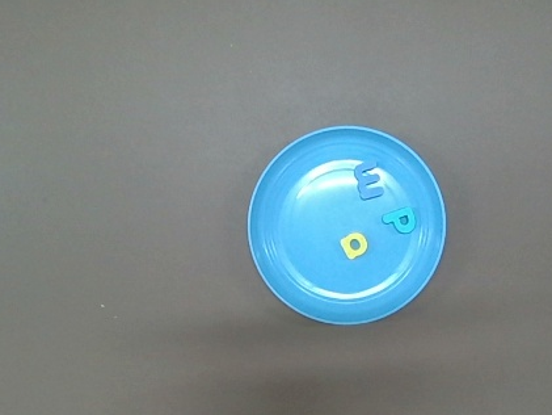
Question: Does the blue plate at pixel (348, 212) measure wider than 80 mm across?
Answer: Yes

